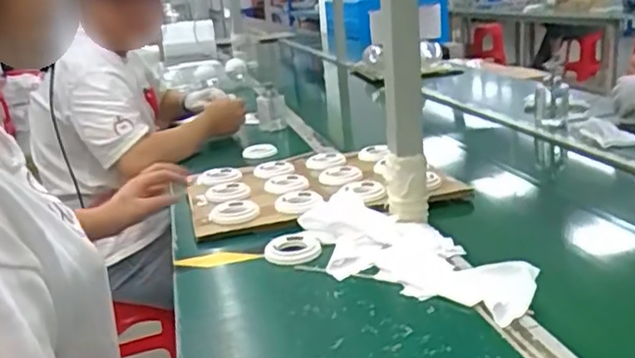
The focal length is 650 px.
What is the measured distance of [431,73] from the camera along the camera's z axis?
2.83 metres

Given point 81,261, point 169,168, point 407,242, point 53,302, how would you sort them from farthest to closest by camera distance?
point 169,168
point 407,242
point 81,261
point 53,302

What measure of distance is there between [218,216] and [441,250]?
360mm

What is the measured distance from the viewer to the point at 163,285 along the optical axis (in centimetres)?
156.4

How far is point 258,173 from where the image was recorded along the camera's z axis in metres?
1.25

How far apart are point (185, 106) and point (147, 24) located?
0.24 metres

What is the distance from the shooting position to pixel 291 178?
1.17 metres

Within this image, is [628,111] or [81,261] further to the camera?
[628,111]

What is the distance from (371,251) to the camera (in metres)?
0.85

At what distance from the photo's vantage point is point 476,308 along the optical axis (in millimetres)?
687

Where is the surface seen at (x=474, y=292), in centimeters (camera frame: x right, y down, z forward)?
(16.9, 12.3, 70.4)

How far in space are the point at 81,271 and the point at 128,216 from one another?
40.5 cm

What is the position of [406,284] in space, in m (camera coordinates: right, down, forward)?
(0.104, 0.122, 0.757)

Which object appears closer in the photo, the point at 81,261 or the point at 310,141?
the point at 81,261

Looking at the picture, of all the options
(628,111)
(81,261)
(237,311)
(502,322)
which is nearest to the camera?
(81,261)

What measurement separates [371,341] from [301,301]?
0.419 feet

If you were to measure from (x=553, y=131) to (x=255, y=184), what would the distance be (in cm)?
77.3

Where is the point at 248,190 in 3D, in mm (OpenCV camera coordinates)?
(-122, 20, 1143)

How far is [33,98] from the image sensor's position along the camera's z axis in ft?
4.89

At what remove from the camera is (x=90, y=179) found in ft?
4.89

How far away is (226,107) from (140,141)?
31.7cm

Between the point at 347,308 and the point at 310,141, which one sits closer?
the point at 347,308

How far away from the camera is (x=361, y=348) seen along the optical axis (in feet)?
2.07
